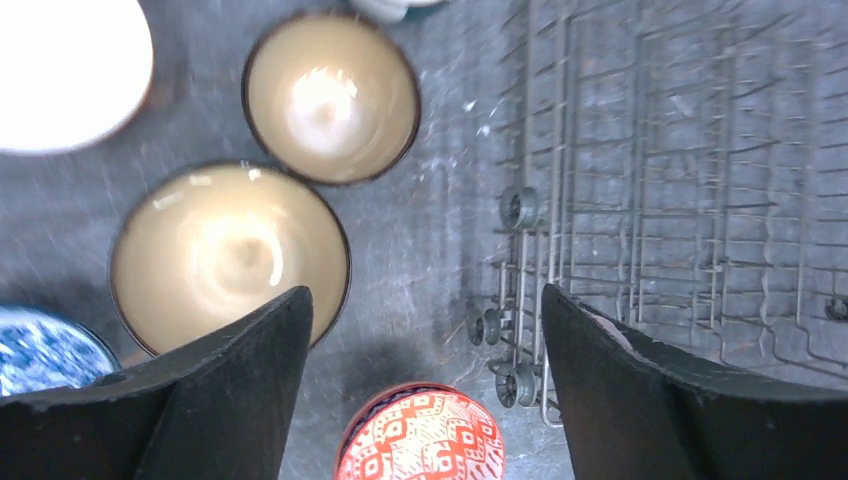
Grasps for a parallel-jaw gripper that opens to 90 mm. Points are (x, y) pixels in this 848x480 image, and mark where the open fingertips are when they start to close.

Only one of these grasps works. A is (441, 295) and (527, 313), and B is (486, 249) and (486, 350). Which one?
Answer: B

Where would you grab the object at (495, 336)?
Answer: [[470, 281], [502, 340]]

